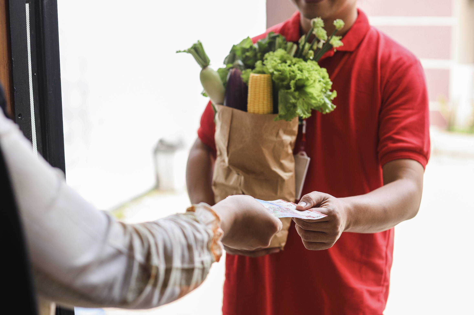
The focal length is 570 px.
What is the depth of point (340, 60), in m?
1.29
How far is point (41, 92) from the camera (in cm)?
122.0
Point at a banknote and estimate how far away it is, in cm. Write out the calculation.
Pixel: (289, 210)
Endpoints: (257, 200), (326, 216)
Size in pixels = √((326 - 257)² + (216 - 200)²) = 71 px
Real size ≈ 13.0 cm
Depth = focal length × real size / size in pixels = 570 × 13.0 / 71 = 104.4 cm
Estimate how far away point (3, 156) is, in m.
0.70
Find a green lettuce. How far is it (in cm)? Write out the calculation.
Pixel: (295, 85)
Endpoints: (257, 61), (333, 109)
Size in pixels = √((333 - 257)² + (109 - 61)²) = 90 px
Real size ≈ 18.9 cm
Depth = focal length × real size / size in pixels = 570 × 18.9 / 90 = 119.7 cm
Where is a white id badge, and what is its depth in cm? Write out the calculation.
Pixel: (300, 171)
Endpoints: (297, 199), (303, 151)
Size in pixels = √((303 - 297)² + (199 - 151)²) = 48 px
Real size ≈ 10.8 cm
Depth = focal length × real size / size in pixels = 570 × 10.8 / 48 = 128.2 cm
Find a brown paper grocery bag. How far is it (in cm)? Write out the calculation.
Pixel: (255, 159)
Endpoints: (232, 108), (285, 243)
Size in pixels = √((285 - 232)² + (243 - 108)²) = 145 px
Real size ≈ 31.1 cm
Depth = focal length × real size / size in pixels = 570 × 31.1 / 145 = 122.3 cm
